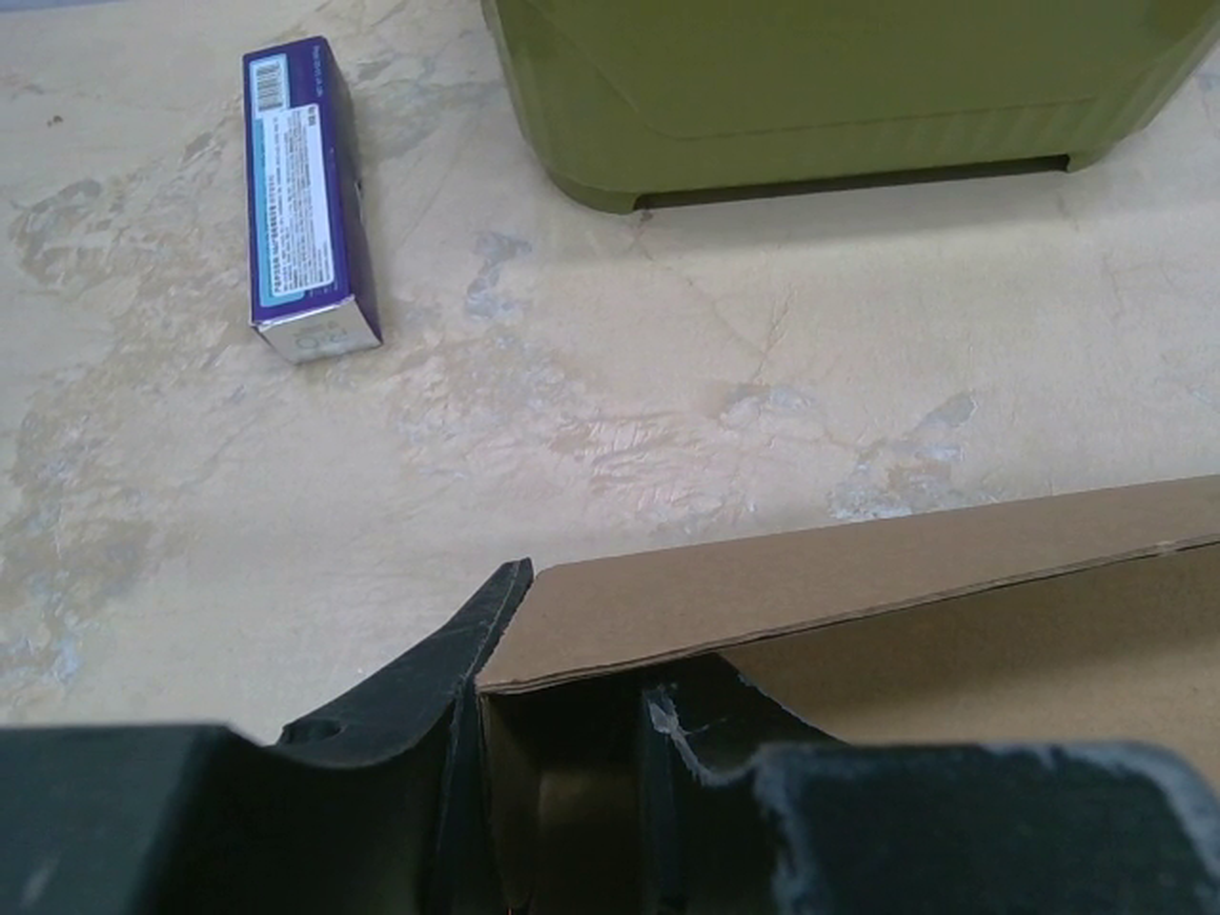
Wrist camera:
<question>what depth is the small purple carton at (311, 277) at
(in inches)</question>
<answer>About 13.7 in from the camera.</answer>
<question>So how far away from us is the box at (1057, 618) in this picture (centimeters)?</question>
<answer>Depth: 17.4 cm.</answer>
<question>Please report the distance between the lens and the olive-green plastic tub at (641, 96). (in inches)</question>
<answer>The olive-green plastic tub at (641, 96) sits about 12.5 in away.</answer>
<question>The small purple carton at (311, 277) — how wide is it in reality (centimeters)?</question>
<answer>It measures about 5.4 cm.</answer>
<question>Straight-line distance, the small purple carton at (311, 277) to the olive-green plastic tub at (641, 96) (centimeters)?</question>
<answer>Close to 17.2 cm.</answer>
